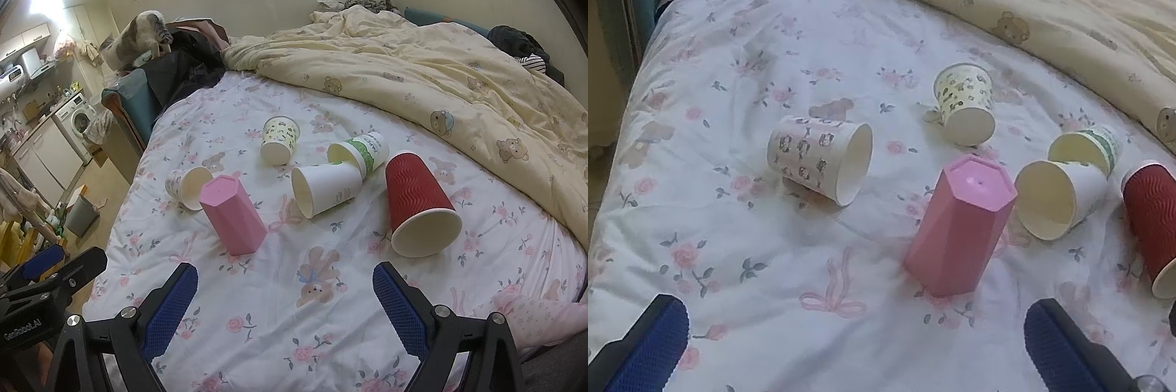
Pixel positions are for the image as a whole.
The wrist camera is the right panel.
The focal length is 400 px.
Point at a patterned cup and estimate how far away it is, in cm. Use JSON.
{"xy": [821, 157], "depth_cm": 30.8}
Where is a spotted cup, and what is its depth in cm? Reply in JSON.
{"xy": [964, 103], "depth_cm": 38.4}
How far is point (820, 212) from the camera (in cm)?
33.4
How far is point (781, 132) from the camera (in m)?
0.33
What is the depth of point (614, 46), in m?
0.50
